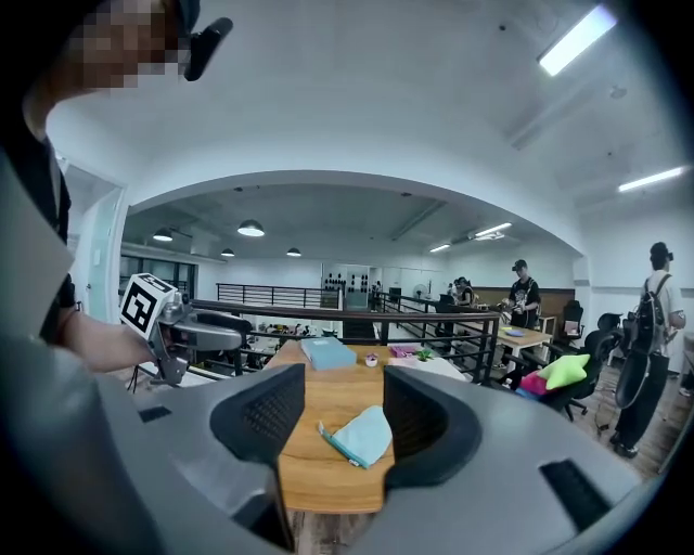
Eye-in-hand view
checking depth order, the pouch at pixel column 361, row 436 or pixel column 414, row 360 nearer the camera?
It's the pouch at pixel column 361, row 436.
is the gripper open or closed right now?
the gripper is open, with a gap between its two black jaws.
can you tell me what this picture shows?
it's a wide fisheye view from a gripper over a wooden table with a light blue pouch and a few other items on it, in a big indoor space with railings and several people around.
What's the depth to pixel column 348, row 242?
It's 6.21 meters away.
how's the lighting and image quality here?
the room is lit by ceiling lights and the picture is fairly clear, though it has strong fisheye distortion and dark corners.
